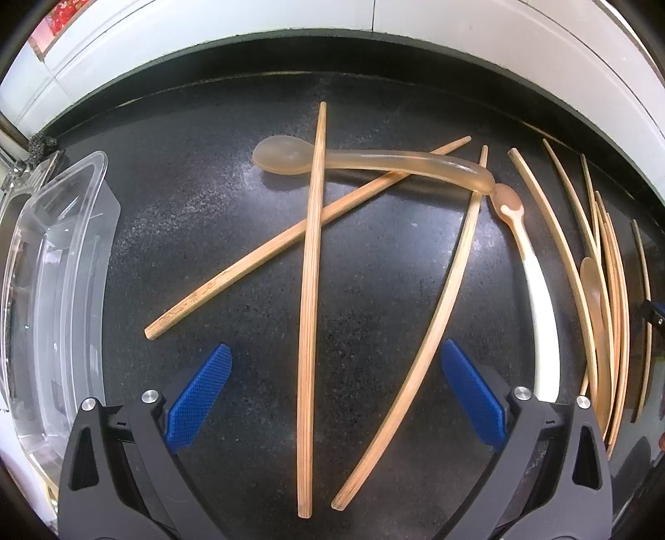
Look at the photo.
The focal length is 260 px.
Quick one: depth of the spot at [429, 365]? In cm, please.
I'd say 11.2 cm.
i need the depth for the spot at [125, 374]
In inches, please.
About 4.5 in.
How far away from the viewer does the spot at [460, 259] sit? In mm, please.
I'd say 125 mm.
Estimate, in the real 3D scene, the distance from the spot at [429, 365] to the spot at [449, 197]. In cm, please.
Straight line: 9.6 cm.
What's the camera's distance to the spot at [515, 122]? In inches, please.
Its depth is about 6.3 in.
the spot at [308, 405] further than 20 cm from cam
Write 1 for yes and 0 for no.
0
